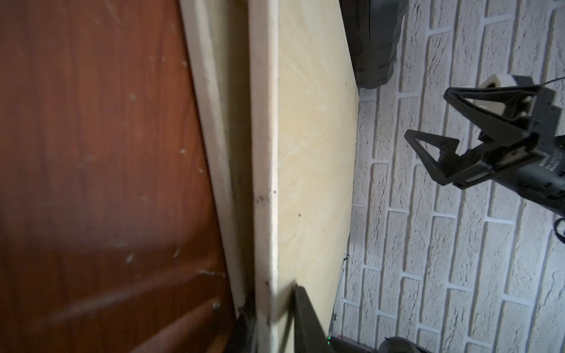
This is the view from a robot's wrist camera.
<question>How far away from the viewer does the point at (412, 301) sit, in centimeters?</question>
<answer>Around 46.9 cm.</answer>
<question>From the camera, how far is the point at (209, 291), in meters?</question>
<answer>Around 0.083 m.</answer>
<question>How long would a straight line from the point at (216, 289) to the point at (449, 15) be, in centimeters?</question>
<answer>Around 61.8 cm.</answer>
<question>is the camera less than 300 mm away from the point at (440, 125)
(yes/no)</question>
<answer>No.</answer>
